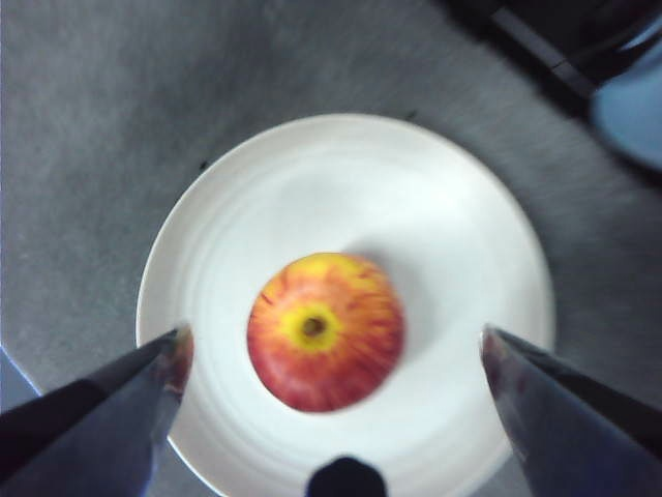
<question>tcp to the apple along the approach axis, how far
Give it in cm.</question>
<answer>4.1</answer>
<question>How much further along its pointing direction must the tool tip go to reach the level of the plate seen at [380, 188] in cm?</question>
<answer>12.8</answer>
<question>in the cam frame, jaws up or down toward the plate</question>
<answer>up</answer>
<question>Is the plate leftward or rightward of the gripper?</question>
<answer>right</answer>
<question>what sideways move puts the gripper in line with the apple in cm?</question>
<answer>0.5 left</answer>
